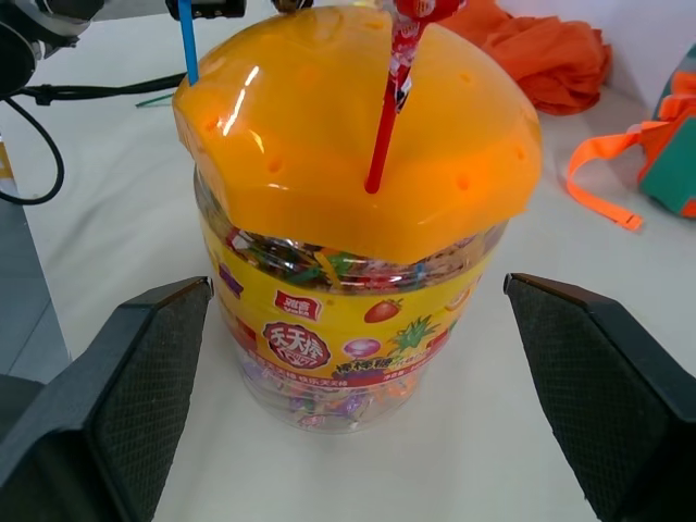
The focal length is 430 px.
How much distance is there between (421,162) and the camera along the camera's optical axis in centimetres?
12.9

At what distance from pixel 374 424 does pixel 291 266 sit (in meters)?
0.168

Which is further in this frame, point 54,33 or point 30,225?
point 30,225

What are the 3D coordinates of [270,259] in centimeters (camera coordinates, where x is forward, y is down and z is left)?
(16.0, 0.0, 2.5)

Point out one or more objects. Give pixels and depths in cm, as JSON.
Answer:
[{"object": "jar", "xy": [359, 317], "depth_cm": 16.8}]

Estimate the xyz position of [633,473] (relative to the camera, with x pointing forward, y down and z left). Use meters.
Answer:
(0.062, 0.032, -0.043)

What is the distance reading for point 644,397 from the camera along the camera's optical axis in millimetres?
60

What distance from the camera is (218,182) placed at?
0.470 feet

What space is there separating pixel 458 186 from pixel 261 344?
12.3cm

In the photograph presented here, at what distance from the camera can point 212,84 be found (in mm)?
153

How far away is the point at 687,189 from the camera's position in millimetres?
416

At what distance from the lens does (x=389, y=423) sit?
0.284 m

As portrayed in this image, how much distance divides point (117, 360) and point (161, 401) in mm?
14

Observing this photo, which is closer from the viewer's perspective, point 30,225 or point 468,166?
point 468,166

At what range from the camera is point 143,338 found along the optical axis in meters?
0.068

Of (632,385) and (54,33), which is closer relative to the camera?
(632,385)

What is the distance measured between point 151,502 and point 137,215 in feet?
1.194

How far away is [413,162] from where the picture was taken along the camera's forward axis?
0.422 feet
